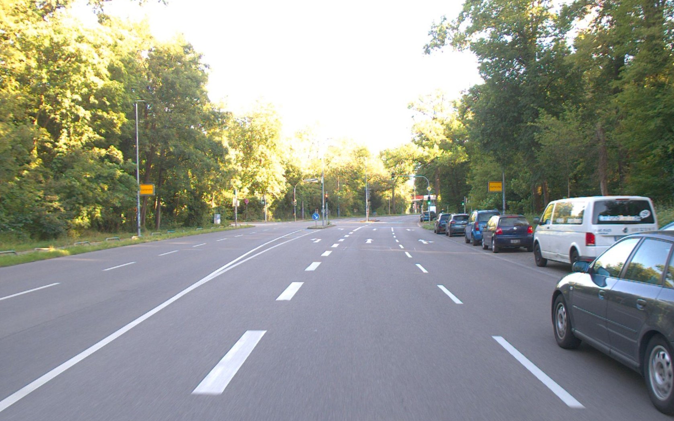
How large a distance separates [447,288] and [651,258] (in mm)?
7712

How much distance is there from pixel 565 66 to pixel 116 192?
2822 cm

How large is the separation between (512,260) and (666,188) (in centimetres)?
1207

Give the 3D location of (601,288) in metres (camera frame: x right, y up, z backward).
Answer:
(2.67, -0.75, -6.44)

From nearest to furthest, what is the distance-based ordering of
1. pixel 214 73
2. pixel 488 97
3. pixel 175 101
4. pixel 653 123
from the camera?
pixel 653 123, pixel 488 97, pixel 175 101, pixel 214 73

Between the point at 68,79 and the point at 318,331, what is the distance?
3344 cm

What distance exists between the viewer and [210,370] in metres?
6.36

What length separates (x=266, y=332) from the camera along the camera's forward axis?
8.44 m

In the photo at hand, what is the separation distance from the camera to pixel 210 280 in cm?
1482

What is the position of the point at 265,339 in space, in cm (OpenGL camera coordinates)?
(-87, -149, -793)

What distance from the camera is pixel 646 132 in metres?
29.7

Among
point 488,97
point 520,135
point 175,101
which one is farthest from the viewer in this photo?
point 175,101

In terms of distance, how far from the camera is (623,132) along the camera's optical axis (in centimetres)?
2817

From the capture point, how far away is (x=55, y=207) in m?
32.6

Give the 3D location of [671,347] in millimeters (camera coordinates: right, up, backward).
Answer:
(2603, -1017, -4947)

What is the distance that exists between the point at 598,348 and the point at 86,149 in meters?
40.6

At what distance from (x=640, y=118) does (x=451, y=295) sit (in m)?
22.0

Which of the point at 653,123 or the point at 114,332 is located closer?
the point at 114,332

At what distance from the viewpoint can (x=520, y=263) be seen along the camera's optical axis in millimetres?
20353

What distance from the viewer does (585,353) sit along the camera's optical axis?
272 inches

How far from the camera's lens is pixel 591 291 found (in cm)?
676

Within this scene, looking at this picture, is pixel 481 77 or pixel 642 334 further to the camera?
pixel 481 77

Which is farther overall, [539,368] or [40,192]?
[40,192]
